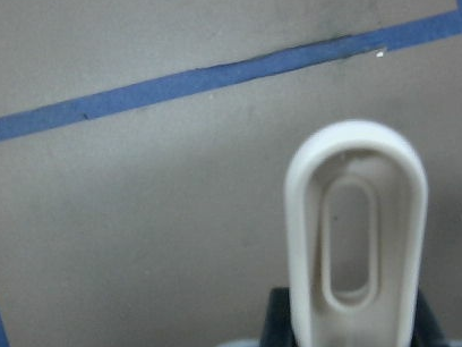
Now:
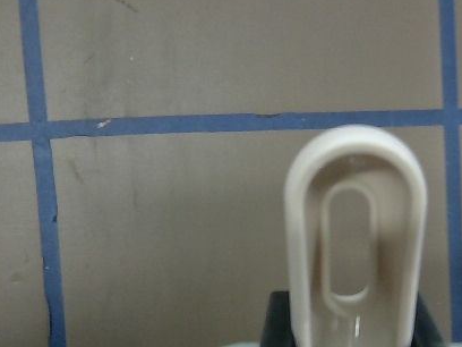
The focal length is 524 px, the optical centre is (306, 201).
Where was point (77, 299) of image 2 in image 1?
out of view
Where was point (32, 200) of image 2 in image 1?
out of view
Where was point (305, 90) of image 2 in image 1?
out of view
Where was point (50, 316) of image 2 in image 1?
out of view
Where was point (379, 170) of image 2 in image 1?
moved
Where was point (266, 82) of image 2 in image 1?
out of view
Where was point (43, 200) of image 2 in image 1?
out of view
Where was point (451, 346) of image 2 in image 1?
on the gripper
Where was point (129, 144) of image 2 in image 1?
out of view
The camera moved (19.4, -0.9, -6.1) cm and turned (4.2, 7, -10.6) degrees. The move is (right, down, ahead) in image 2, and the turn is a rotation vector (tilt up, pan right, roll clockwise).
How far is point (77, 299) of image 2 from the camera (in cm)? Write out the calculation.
Same point in image 1: out of view, so can't triangulate
Depth ≈ 28.8 cm
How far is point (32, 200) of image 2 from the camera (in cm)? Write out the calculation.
Same point in image 1: out of view, so can't triangulate
Depth ≈ 28.5 cm
